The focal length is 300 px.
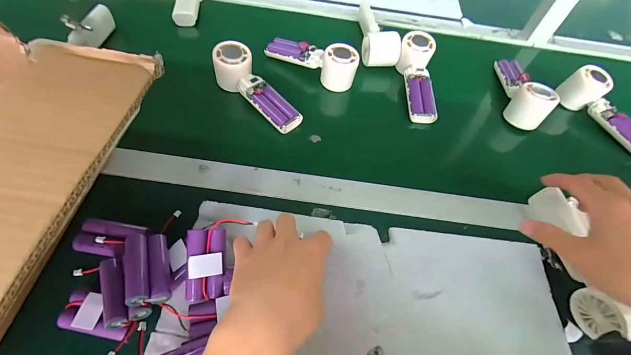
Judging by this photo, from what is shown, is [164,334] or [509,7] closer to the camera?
[164,334]

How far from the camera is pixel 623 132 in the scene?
48.7cm

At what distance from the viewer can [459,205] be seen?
0.386 meters

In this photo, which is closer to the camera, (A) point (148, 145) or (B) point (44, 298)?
(B) point (44, 298)

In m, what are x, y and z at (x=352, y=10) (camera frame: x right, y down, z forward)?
(0.077, -0.348, 0.630)

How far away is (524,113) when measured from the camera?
470 mm

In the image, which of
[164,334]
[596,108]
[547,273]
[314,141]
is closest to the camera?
[164,334]

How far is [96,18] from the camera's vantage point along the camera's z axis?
0.496 meters

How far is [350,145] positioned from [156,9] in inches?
18.20

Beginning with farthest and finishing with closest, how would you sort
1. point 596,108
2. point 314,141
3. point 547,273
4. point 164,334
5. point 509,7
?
point 509,7, point 596,108, point 314,141, point 547,273, point 164,334

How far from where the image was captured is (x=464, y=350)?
0.300 meters

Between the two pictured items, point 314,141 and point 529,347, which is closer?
point 529,347

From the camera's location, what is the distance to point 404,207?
0.387 meters

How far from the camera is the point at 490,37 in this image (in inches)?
25.14

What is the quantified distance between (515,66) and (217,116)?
0.527m

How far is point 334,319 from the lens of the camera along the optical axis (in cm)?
30.2

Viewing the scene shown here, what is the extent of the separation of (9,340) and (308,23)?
0.653 meters

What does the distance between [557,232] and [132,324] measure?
0.392 m

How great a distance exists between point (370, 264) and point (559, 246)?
17.3 cm

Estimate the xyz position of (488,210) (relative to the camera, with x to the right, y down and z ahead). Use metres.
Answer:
(0.218, 0.041, 0.381)

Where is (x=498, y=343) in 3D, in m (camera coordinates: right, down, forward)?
(0.184, 0.168, 0.306)

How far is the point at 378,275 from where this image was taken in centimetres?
32.9

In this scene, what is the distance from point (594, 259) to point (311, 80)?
459 mm
